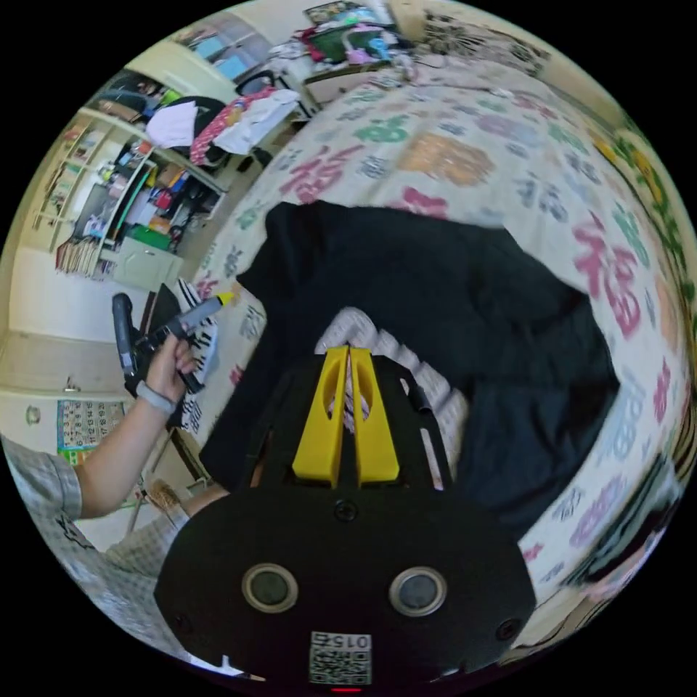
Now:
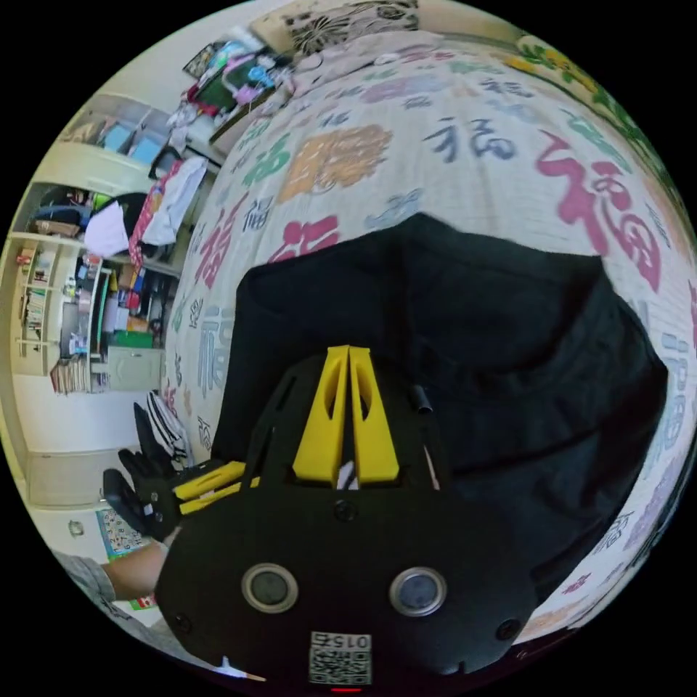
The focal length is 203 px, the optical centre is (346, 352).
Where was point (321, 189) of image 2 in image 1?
[437, 176]
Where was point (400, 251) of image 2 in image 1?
[485, 241]
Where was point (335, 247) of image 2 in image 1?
[443, 220]
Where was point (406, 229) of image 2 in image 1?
[492, 232]
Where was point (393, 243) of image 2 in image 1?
[482, 235]
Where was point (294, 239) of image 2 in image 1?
[410, 199]
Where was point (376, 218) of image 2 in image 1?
[473, 216]
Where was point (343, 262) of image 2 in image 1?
[447, 231]
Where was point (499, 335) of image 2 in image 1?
[524, 305]
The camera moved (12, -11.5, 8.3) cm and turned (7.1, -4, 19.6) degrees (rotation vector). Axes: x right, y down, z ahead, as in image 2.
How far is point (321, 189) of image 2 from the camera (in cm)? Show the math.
Same point in image 1: (437, 176)
Lens distortion: too large to triangulate
Depth ~ 24.1 cm
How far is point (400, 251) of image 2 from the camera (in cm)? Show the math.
Same point in image 1: (485, 241)
Lens distortion: too large to triangulate
Depth ~ 17.8 cm
